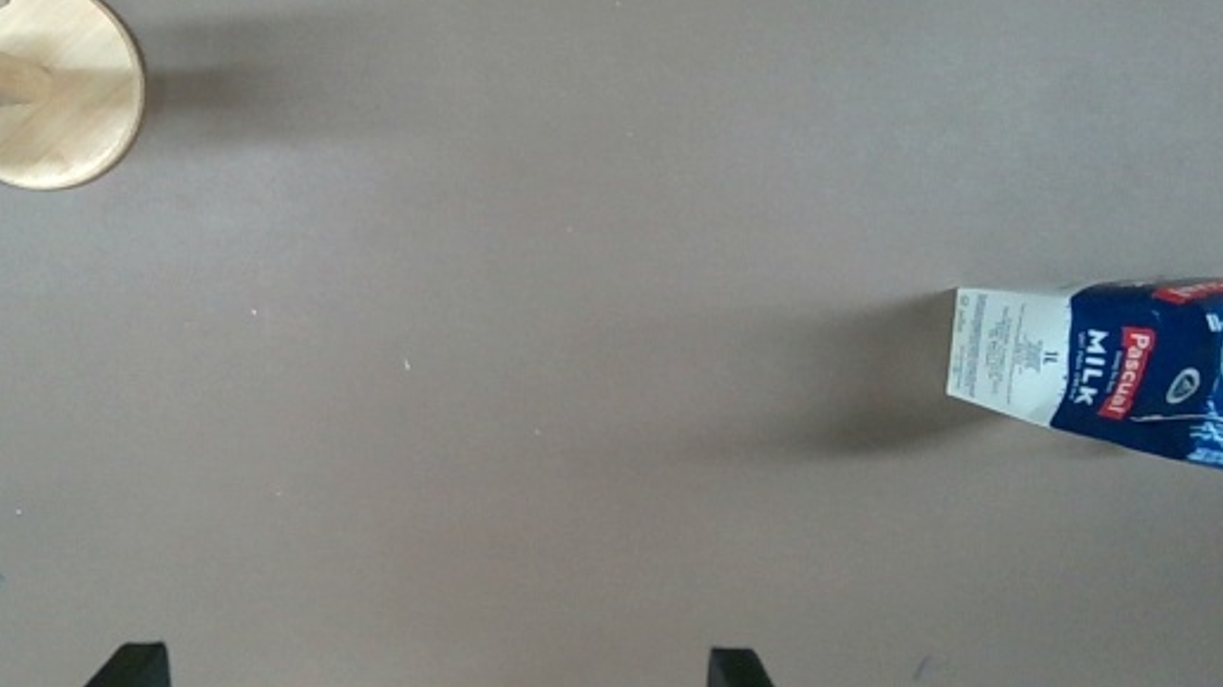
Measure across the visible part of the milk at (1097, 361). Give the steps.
True size ~ 7.9 cm
Opposite edges: (1097, 285), (1097, 439)
Apparent size = 439 - 285 = 154 px
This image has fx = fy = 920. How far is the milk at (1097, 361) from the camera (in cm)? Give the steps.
Depth = focal length * true size / apparent size = 920 * 7.9 / 154 = 47.2 cm
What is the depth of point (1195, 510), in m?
0.607
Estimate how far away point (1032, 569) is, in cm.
61.2
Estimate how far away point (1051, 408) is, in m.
0.487
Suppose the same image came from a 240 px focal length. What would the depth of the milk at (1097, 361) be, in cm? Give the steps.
Depth = focal length * true size / apparent size = 240 * 7.9 / 154 = 12.3 cm
